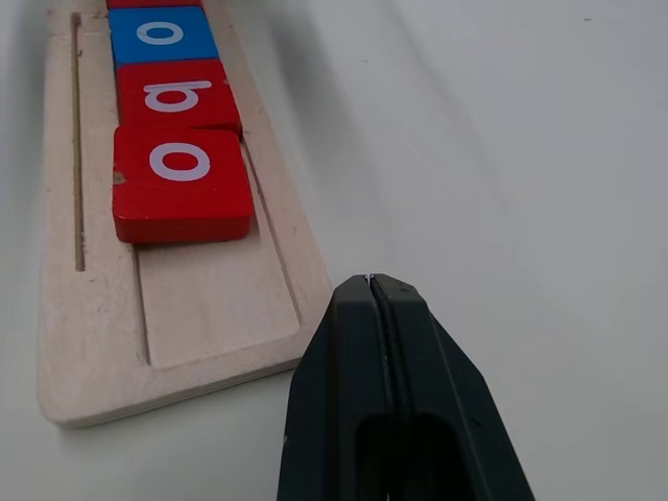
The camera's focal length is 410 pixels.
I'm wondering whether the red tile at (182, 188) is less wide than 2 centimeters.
no
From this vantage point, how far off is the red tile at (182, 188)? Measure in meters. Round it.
0.11
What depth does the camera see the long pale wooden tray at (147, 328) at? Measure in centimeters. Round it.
10
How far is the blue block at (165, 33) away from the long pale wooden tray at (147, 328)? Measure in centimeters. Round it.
11
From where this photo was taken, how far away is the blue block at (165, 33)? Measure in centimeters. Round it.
14
